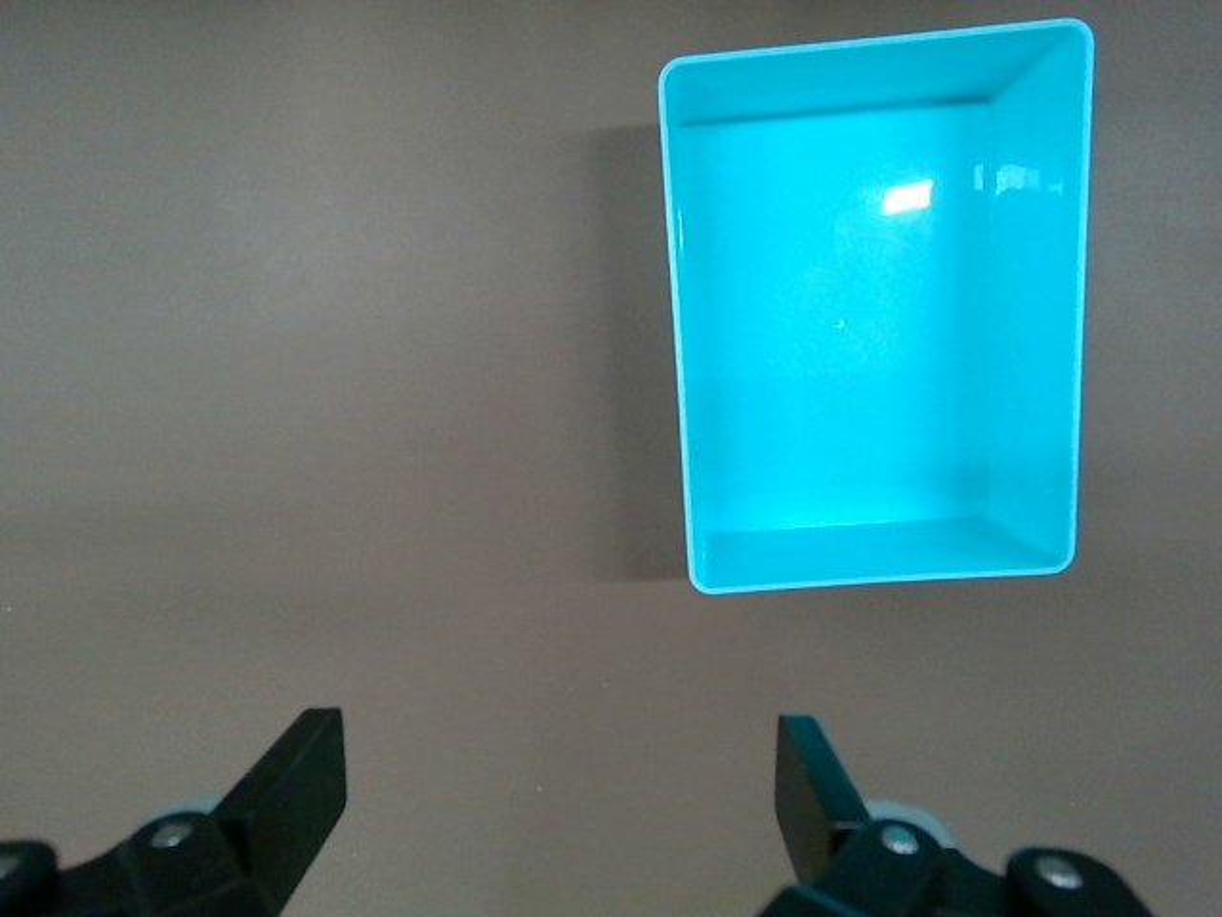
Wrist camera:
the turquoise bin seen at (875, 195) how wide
about 25.6 centimeters

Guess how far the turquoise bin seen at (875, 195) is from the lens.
about 51.7 centimeters

